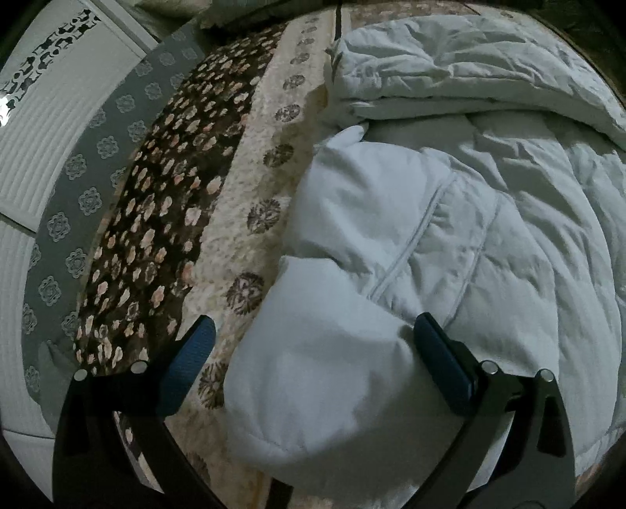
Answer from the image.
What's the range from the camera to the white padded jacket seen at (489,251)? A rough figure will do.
0.13 m
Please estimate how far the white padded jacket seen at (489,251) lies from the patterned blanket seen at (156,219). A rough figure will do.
0.48 m
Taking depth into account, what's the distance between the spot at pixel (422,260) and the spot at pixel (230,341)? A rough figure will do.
0.19 m
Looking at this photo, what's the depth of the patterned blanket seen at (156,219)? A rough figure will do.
0.37 m
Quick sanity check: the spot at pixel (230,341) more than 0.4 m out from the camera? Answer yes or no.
No
